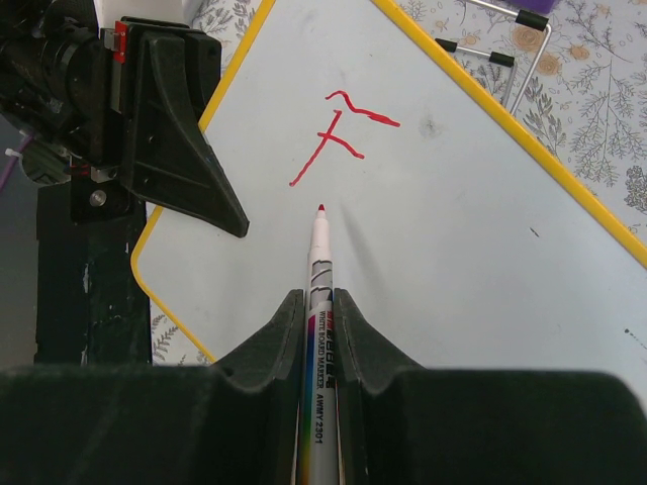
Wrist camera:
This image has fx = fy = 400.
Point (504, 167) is 214mm above the table.
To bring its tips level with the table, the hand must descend 237mm.
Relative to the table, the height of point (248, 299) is 114mm.
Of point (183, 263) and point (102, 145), point (183, 263) is lower.
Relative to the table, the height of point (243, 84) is 205mm.
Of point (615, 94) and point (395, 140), point (395, 140) is higher.
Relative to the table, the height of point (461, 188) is 203mm.
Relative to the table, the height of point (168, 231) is 123mm.
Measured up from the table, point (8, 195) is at 0mm.
